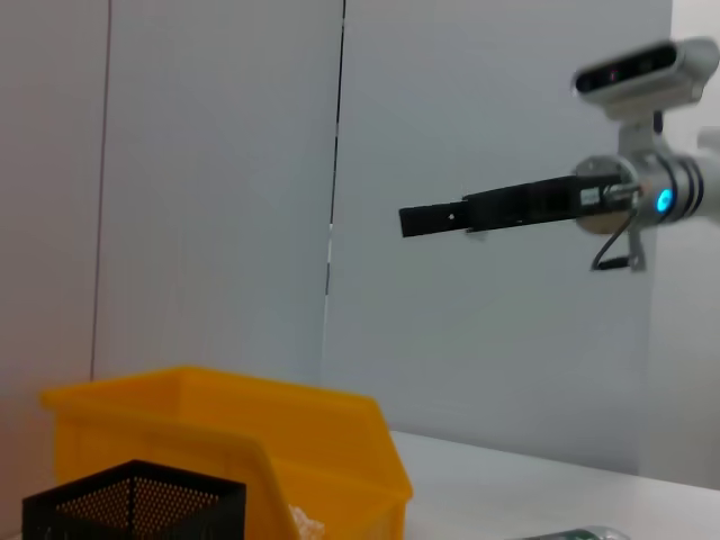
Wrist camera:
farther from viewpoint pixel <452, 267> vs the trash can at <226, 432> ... pixel <452, 267>
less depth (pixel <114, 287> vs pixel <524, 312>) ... pixel <114, 287>
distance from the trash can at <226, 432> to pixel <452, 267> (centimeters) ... 52.6
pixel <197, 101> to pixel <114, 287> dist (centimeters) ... 20.1
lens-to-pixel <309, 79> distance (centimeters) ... 85.5
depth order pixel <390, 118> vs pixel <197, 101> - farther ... pixel <390, 118>
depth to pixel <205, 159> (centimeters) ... 68.0
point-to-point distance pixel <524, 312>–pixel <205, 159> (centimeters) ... 41.7
